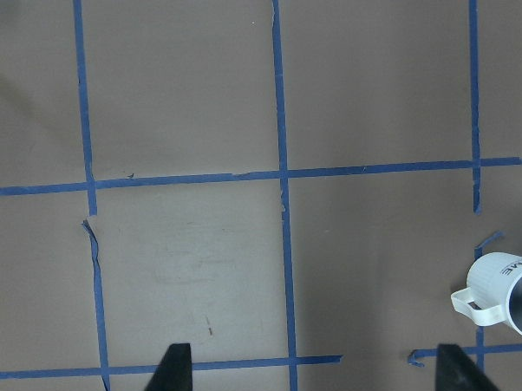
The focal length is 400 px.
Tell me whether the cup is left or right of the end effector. Right.
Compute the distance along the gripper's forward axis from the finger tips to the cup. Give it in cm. 32.8 centimeters.
